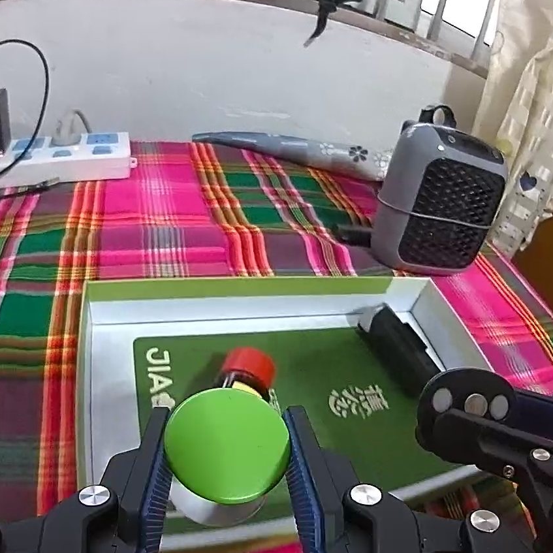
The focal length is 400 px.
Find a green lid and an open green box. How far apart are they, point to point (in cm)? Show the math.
Green lid: pixel (226, 446), depth: about 10.0 cm
Open green box: pixel (246, 289), depth: about 24.1 cm
Gap across the image: about 5.1 cm
Depth gap = 24.1 - 10.0 = 14.1 cm
Total distance = sqrt(gap across the image^2 + depth gap^2) = sqrt(5.1^2 + 14.1^2) = 15.0 cm
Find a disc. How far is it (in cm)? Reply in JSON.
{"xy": [455, 413], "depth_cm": 13.5}
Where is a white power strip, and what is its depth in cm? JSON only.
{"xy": [23, 170], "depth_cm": 34.0}
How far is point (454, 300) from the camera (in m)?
0.32
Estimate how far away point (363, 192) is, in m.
0.45
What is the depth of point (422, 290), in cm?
27.6
